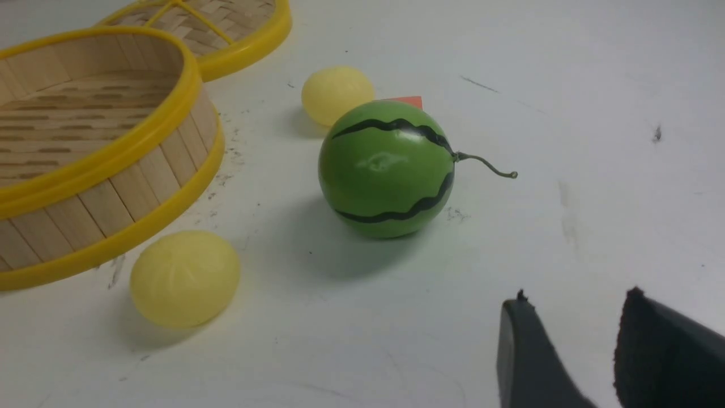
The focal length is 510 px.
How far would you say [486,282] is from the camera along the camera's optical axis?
27.1 cm

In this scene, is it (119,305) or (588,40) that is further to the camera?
(588,40)

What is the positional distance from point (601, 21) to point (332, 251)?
349 mm

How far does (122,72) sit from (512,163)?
1.091 feet

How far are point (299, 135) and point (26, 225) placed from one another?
18.5 cm

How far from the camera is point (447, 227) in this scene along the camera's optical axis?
11.92 inches

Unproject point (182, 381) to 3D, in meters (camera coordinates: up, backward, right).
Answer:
(-0.081, -0.250, -0.092)

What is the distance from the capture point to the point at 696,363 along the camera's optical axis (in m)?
0.09

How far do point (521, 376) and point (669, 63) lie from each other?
16.03 inches

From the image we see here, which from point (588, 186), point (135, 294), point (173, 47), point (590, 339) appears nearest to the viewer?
point (590, 339)

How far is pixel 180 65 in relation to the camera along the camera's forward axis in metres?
0.39

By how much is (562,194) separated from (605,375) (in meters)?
0.12

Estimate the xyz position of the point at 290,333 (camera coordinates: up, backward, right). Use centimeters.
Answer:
(-6.1, -26.2, -4.2)

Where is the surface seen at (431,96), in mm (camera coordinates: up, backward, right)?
(93, -410, 46)

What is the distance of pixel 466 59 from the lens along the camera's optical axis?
17.65 inches

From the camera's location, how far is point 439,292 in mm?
269

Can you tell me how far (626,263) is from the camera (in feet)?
0.88

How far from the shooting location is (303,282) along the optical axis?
28.6 centimetres

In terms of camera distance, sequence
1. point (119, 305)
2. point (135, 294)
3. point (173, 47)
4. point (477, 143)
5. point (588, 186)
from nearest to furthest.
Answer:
point (135, 294), point (119, 305), point (588, 186), point (477, 143), point (173, 47)

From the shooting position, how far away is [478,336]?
24.8cm

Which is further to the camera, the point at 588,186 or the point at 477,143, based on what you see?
the point at 477,143

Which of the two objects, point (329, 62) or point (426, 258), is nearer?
point (426, 258)

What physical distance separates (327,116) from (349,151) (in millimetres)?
129
